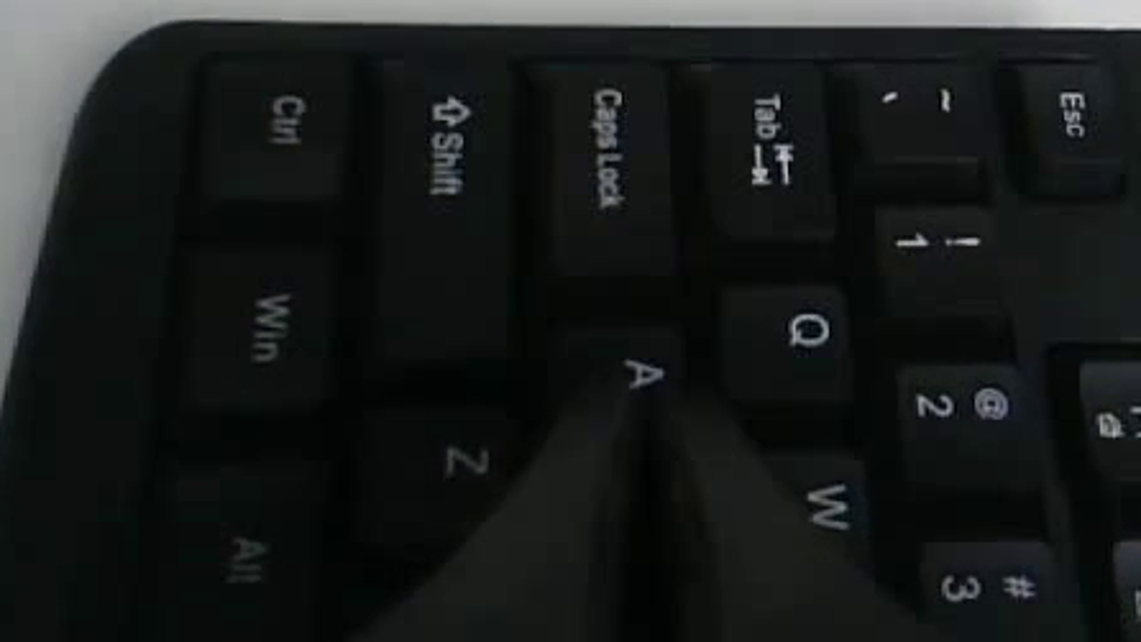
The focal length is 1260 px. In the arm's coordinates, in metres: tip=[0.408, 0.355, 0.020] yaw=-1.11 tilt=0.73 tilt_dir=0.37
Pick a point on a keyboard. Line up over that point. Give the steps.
Keyboard: pixel (341, 249)
Going straight down, the gripper lands at: (614, 562)
Offset right in the image ~ -0.033 m
Offset up in the image ~ 0.032 m
Image right, in the arm's axes = (cos(yaw), sin(yaw)) = (cos(-1.11), sin(-1.11)) = (0.445, -0.896)
Image up, in the arm's axes = (-sin(yaw), cos(yaw)) = (0.896, 0.445)
Move = offset right * image right + offset up * image up = -0.033 * (0.445, -0.896) + 0.032 * (0.896, 0.445) = (0.014, 0.044) m
Goal = tip + move = (0.408, 0.355) + (0.014, 0.044) = (0.422, 0.399) m
Distance to move = sqrt(0.014**2 + 0.044**2) = 0.046 m
Lined up before the move (within 0.02 m)? 0.046 >= 0.02, so no
